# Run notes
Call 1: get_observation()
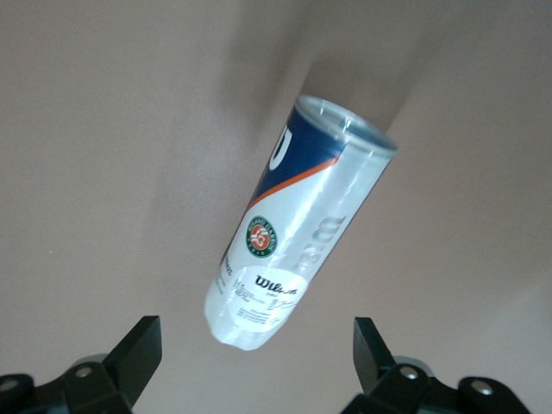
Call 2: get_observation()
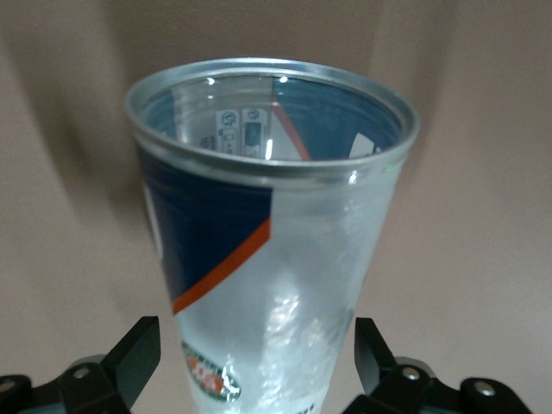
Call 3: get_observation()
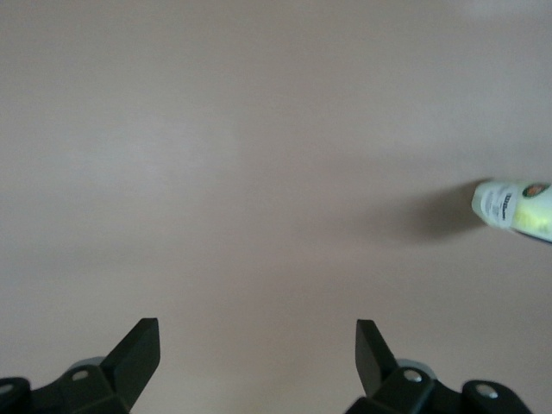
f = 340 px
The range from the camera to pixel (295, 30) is 48.3 cm.
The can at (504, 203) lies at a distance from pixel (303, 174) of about 27.5 cm.
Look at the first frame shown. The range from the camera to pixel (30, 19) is 23.0 cm.
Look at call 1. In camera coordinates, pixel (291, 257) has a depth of 23.5 cm.
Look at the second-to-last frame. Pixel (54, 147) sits 12.7 cm from the camera.
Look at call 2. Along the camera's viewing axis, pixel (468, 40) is 12.5 cm out.
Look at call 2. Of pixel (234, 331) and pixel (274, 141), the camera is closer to pixel (234, 331).
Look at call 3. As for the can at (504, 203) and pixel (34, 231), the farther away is pixel (34, 231).
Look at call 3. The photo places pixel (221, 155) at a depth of 51.2 cm.
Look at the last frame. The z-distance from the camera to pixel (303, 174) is 51.6 cm.
